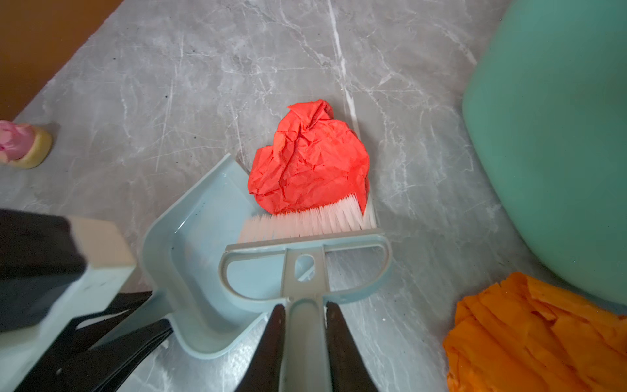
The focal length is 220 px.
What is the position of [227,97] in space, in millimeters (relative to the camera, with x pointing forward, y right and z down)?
(254, -90, -98)

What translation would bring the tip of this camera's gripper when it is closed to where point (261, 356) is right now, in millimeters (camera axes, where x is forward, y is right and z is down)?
(-35, -11, -8)

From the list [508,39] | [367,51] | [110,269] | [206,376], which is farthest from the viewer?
[367,51]

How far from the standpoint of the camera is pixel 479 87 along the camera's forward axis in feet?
0.52

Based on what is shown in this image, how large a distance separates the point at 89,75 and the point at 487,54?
0.47 m

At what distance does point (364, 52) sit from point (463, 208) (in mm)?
173

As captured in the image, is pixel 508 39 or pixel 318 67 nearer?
pixel 508 39

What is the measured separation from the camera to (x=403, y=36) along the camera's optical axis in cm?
23.1

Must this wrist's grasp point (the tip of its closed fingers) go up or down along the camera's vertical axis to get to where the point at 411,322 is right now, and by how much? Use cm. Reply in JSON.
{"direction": "down", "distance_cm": 4.0}

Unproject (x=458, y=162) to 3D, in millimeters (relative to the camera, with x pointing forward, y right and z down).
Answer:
(185, 128, -20)

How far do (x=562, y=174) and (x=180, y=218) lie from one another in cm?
27.7

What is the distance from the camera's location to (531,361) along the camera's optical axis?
126 mm

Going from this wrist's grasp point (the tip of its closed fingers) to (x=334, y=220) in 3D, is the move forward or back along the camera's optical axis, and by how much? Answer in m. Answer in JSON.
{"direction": "forward", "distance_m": 0.067}

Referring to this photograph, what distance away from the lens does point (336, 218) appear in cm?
16.4

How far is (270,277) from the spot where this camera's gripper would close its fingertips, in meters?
0.10

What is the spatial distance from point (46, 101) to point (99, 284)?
1.321 ft

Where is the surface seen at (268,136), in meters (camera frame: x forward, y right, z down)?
(0.228, -0.039, -0.050)

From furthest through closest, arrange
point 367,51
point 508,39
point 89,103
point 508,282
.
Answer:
point 89,103 → point 367,51 → point 508,282 → point 508,39

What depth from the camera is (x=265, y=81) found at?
0.819 feet

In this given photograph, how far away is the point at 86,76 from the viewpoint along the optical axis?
0.32m

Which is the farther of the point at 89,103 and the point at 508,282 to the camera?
the point at 89,103

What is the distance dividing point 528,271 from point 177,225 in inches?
11.44

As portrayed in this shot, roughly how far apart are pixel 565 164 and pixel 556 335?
0.10m

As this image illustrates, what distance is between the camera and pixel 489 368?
12.9 centimetres

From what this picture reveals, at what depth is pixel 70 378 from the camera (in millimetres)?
113

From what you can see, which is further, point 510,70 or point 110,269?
point 510,70

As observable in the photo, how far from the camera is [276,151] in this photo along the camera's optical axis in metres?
0.19
